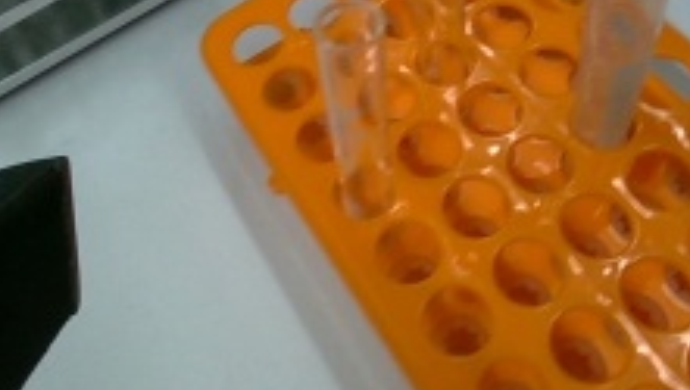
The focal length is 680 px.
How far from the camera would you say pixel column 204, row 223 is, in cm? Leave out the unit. 25.5
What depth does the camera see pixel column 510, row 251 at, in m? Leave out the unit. 0.184
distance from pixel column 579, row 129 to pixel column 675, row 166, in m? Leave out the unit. 0.028
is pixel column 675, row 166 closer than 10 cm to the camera no
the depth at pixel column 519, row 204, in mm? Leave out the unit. 187
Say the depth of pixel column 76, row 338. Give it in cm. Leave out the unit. 24.4
